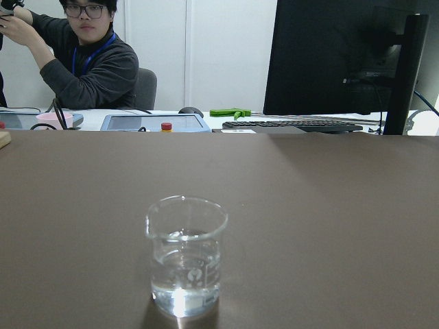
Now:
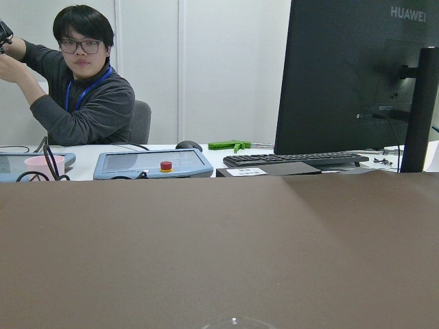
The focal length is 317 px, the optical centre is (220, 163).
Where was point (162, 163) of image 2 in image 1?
[162, 124]
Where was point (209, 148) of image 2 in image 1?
[210, 115]
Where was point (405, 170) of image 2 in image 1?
[385, 133]
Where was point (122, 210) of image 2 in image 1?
[120, 152]
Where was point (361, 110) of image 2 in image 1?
[348, 75]
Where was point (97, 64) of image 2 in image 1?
[101, 29]
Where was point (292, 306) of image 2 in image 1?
[250, 218]
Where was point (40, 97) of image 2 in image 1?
[50, 61]
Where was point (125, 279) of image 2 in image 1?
[119, 197]
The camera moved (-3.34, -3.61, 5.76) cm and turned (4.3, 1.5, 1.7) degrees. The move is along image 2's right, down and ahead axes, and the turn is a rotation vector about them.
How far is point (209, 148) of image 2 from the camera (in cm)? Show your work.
Same point in image 1: (210, 115)
Lens distortion: small
With the camera's turn undone = (210, 115) rotated by (-4.3, -1.5, -1.7) degrees = (201, 139)
Disparity in y = 139 − 148 = -9 px, too small to triangulate
Estimated depth ≈ 114.6 cm
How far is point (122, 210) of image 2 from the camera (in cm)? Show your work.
Same point in image 1: (120, 152)
Lens distortion: small
With the camera's turn undone = (120, 152) rotated by (-4.3, -1.5, -1.7) degrees = (111, 179)
Disparity in y = 179 − 210 = -31 px
Pixels from centre = 179 − 163 = 16 px
Depth = (focal length × move down − pixels from centre × move ahead) / disparity = (317 × (-3.61) − 16 × 5.76) / (-31) = (-1144.37 − 92.16) / (-31) = -1236.53 / (-31) = 39.9 cm
